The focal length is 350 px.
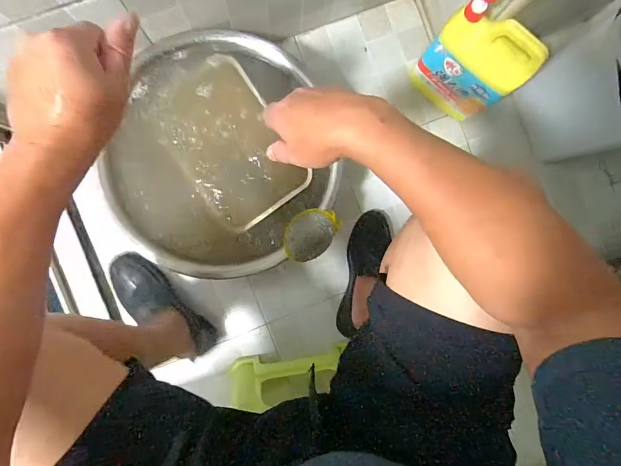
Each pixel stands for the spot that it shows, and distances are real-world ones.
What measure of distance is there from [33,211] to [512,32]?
688 millimetres

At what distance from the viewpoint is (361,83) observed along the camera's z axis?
0.849 meters

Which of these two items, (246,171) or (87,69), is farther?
(246,171)

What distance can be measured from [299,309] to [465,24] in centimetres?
63.8

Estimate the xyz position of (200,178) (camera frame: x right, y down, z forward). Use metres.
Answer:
(-0.211, -0.105, 0.682)

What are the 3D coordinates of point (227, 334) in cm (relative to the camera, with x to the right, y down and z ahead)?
(-18.9, 23.1, 80.9)

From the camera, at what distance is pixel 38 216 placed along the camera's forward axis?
0.270m

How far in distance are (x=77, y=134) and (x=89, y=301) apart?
62.5 cm

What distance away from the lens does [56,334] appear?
41.6cm

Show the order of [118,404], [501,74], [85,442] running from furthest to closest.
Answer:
[501,74], [118,404], [85,442]

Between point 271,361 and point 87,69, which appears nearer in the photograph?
point 87,69

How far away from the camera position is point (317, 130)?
0.301m

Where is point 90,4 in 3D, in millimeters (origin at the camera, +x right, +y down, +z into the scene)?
(-325, -337, 523)

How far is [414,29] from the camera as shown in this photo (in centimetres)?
83.2

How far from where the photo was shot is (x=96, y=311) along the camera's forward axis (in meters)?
0.784

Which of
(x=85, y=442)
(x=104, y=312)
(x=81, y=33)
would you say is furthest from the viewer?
(x=104, y=312)

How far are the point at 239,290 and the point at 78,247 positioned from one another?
36.1 cm

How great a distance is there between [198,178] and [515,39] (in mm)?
597

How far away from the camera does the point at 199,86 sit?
0.679 metres

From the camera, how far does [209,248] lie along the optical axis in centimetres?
70.0

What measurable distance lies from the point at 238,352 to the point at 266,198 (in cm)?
35.6

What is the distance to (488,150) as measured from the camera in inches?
36.98

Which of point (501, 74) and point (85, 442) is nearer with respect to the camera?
point (85, 442)
